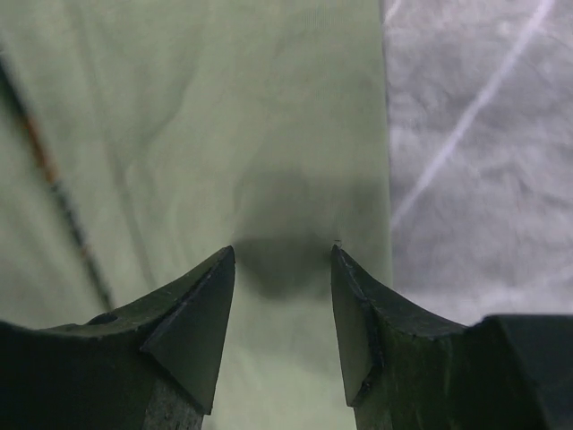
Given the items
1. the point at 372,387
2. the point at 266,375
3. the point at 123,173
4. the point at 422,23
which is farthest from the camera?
the point at 266,375

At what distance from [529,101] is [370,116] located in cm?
5.9

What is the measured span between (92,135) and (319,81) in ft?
0.31

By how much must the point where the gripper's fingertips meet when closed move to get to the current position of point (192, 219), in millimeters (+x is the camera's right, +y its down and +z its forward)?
(-39, -15, 7)

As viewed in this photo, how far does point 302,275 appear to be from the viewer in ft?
0.53

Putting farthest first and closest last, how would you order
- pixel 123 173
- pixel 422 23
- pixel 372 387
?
pixel 123 173 → pixel 422 23 → pixel 372 387

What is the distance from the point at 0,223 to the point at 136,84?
9.4 cm

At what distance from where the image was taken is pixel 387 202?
0.15m

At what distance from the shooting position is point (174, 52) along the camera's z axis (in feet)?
0.43

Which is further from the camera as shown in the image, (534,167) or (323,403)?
(323,403)

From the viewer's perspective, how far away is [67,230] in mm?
161

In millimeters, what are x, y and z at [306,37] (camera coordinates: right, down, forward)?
(5, -63, 126)

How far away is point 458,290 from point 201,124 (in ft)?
0.45

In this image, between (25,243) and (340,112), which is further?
(25,243)

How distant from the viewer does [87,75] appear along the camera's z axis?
5.29 inches

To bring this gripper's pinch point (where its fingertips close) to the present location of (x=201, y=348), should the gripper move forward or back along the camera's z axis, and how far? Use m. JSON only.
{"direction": "back", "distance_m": 0.050}

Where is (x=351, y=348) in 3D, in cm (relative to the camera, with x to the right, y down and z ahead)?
(1.5, 3.6, 9.4)

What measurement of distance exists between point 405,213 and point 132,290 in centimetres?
13.4

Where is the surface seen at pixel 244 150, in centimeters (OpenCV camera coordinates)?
(-2.0, -2.5, 14.2)

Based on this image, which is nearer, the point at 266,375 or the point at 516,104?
the point at 516,104

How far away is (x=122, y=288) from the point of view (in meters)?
0.17

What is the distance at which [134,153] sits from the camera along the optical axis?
145 mm

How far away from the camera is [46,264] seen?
16.6 cm

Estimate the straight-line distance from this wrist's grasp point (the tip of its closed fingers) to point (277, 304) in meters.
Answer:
0.03

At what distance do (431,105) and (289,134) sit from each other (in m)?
0.06

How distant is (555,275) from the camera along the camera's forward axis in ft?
0.52

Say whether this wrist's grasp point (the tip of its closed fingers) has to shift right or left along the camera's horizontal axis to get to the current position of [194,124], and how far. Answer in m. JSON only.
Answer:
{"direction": "left", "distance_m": 0.034}
